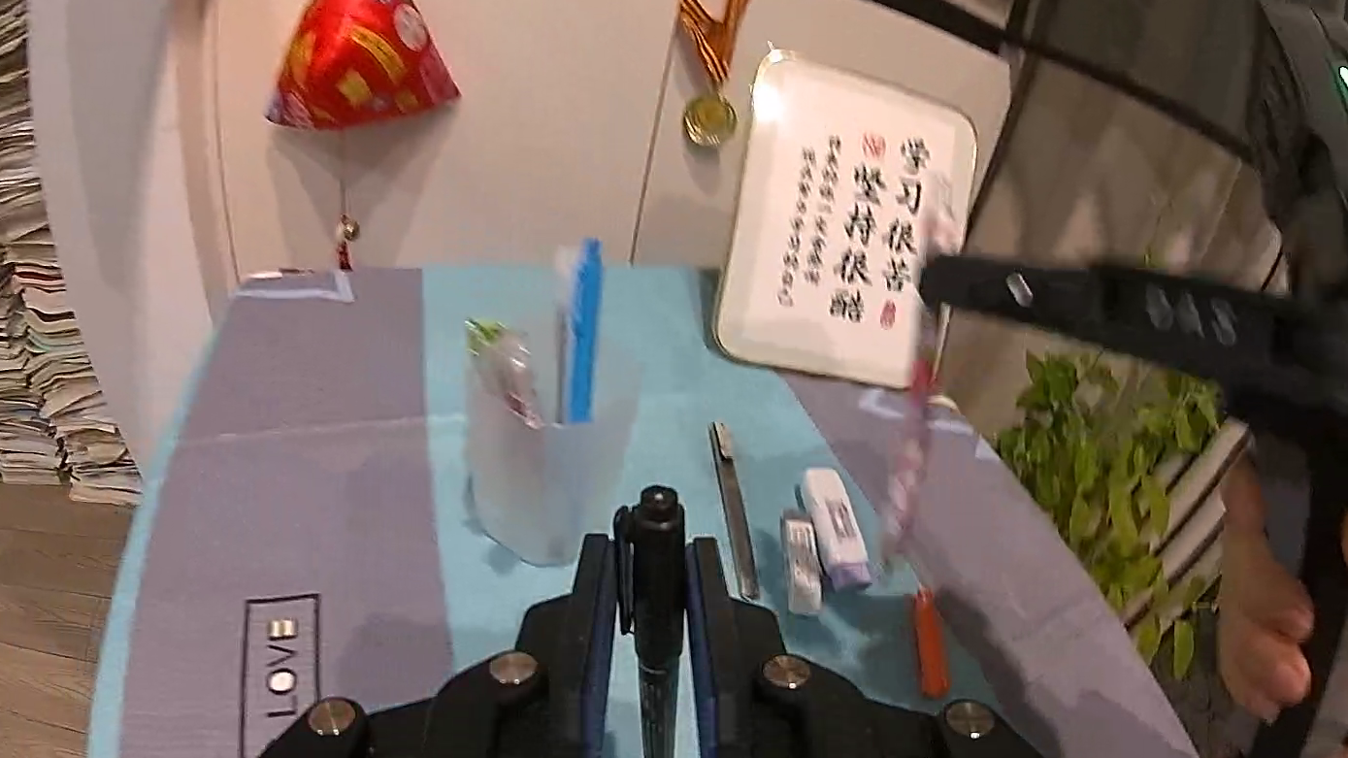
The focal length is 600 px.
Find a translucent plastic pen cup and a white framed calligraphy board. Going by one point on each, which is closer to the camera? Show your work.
Translucent plastic pen cup: pixel (544, 487), depth ≈ 24.5 cm
White framed calligraphy board: pixel (846, 162), depth ≈ 41.1 cm
Compare the depths: 24.5 < 41.1
Answer: translucent plastic pen cup
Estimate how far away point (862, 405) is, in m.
0.434
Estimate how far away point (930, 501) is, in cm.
36.6
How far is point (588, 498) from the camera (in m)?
0.265
